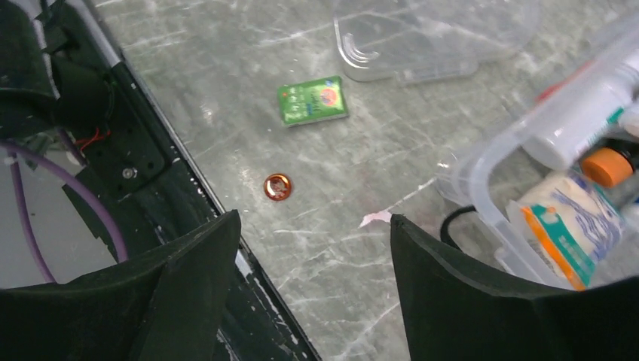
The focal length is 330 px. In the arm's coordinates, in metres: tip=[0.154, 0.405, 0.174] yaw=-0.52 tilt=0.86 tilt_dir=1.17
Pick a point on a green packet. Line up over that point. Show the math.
Green packet: at (313, 101)
Where the gripper would land: (344, 196)
Error right in the picture ≈ -0.025 m
Error up in the picture ≈ 0.085 m
Picture right, in the arm's axes = (cos(yaw), sin(yaw)) = (cos(-0.52), sin(-0.52)) = (0.868, -0.497)
Picture up, in the arm's axes = (-sin(yaw), cos(yaw)) = (0.497, 0.868)
Move = error right × picture right + error up × picture up = -0.025 × (0.868, -0.497) + 0.085 × (0.497, 0.868) = (0.021, 0.086) m
Goal = tip + move = (0.154, 0.405) + (0.021, 0.086) = (0.175, 0.491) m
Distance to move = √(0.021² + 0.086²) = 0.089 m
Already lined up (within 0.02 m)? 0.089 ≥ 0.02, so no
